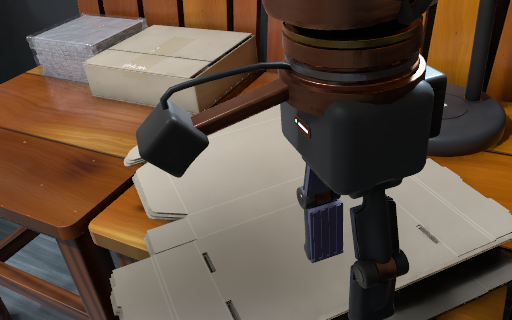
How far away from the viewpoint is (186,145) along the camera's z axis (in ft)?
0.710

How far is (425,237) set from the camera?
514 millimetres

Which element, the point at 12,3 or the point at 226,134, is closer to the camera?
the point at 226,134

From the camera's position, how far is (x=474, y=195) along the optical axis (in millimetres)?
563

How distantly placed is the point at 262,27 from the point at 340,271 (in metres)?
0.687

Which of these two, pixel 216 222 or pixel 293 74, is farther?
pixel 216 222

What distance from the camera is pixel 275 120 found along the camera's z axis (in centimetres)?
75.7

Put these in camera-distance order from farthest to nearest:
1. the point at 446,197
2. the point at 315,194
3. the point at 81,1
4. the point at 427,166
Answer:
the point at 81,1, the point at 427,166, the point at 446,197, the point at 315,194

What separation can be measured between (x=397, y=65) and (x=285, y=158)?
0.458 metres

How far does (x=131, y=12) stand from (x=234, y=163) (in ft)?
1.876

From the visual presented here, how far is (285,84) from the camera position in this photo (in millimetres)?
226

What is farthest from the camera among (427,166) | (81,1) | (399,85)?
(81,1)

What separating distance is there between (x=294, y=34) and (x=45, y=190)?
0.558 meters

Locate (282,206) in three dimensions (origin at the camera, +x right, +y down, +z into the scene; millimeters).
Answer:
(31, 55, 580)

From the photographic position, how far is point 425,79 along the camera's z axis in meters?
0.239

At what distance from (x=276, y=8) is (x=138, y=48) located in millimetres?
761

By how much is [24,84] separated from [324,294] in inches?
31.93

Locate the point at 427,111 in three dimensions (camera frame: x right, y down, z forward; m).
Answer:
(0.077, -0.022, 0.220)

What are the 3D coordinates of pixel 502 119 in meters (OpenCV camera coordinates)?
(0.331, -0.054, 0.659)

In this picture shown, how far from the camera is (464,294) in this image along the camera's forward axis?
17.72 inches

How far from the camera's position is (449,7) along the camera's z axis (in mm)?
740

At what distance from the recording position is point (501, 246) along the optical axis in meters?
0.504
